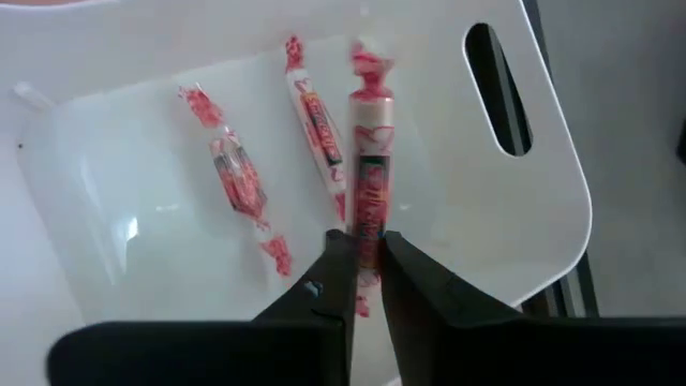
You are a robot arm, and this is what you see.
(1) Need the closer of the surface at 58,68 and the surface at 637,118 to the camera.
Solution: The surface at 58,68.
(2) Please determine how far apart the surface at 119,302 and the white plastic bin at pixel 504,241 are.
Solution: 16cm.
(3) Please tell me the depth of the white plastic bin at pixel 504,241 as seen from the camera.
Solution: 14cm.
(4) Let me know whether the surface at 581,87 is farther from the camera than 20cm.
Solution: Yes.
